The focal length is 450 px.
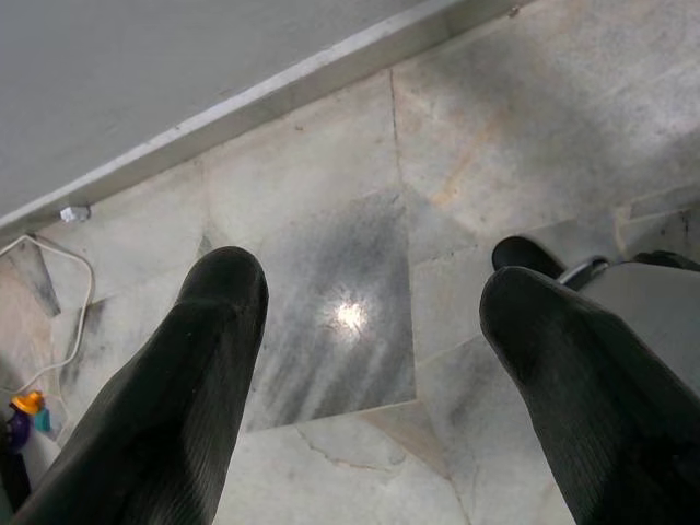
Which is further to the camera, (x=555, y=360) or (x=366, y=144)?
(x=366, y=144)

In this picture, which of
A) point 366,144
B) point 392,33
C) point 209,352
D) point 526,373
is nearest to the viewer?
point 209,352

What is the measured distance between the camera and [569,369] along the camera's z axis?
0.07 m

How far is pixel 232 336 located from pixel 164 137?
71.3 centimetres

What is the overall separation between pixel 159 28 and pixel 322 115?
274 mm

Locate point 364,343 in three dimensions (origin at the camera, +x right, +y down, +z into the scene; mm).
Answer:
(19, 122, 694)

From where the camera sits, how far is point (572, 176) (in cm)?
58.1

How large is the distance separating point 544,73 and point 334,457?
64.7 cm

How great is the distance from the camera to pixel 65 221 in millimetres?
914

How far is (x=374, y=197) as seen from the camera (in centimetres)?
67.4

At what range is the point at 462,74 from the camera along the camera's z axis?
2.026ft

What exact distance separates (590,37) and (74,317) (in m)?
1.03

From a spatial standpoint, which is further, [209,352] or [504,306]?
[504,306]

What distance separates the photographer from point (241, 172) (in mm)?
751

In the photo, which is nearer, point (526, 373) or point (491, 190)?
point (526, 373)

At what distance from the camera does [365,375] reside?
0.70m

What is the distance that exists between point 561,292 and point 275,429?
2.475 feet

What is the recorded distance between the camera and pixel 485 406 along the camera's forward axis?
0.63m

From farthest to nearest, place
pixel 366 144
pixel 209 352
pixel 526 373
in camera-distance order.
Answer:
1. pixel 366 144
2. pixel 526 373
3. pixel 209 352

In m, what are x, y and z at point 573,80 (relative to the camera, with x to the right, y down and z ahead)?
(0.286, -0.239, 0.573)

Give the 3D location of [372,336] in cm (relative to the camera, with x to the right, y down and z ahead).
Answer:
(3.1, 10.9, 68.9)

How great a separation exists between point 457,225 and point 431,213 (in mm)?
41

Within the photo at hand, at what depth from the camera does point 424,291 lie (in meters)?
0.66
